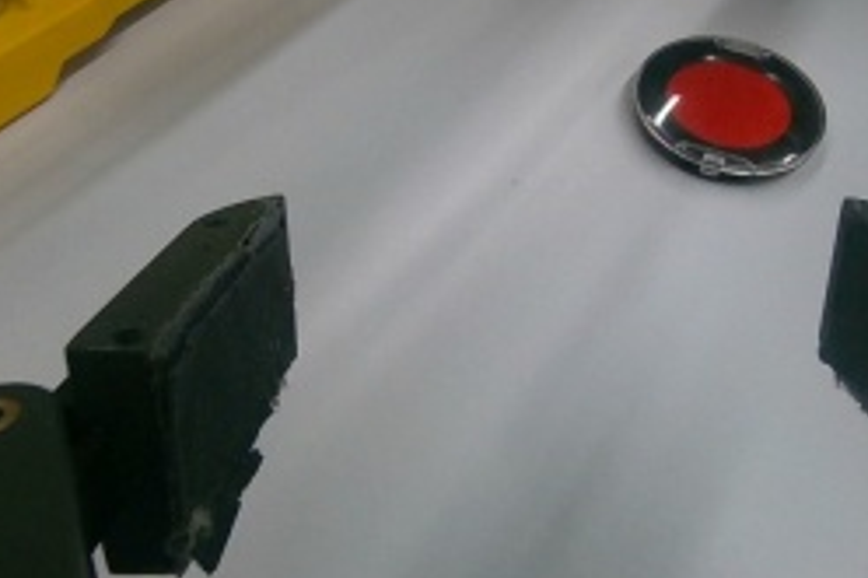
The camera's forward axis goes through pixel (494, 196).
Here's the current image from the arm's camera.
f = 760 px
**Question:** Give me the signed offset of the round red compact from the camera along each of the axes x right, y up, z backward, in cm.
**Answer:** [7.7, 3.1, -25.1]

